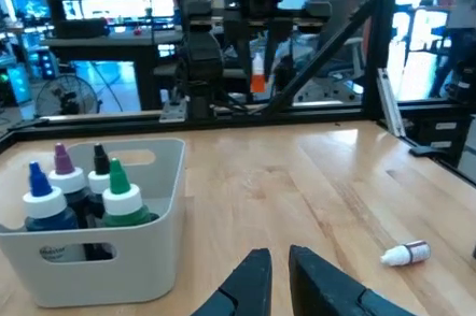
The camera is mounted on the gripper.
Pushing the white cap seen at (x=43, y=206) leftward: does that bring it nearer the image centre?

No.

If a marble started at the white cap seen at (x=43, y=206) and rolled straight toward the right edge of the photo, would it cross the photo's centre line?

Yes.

